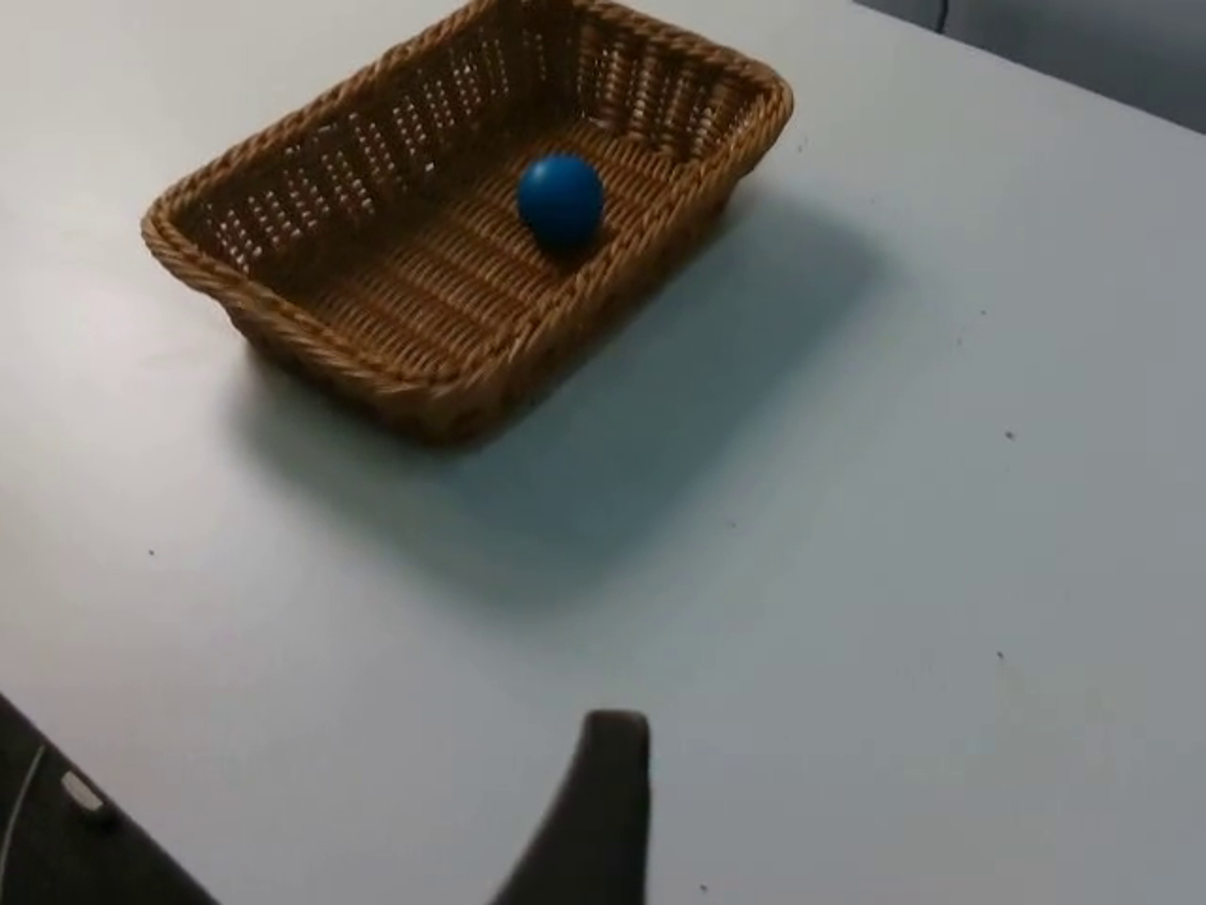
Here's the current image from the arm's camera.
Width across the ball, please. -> 1.8 in.
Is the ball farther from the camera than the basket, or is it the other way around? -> The ball.
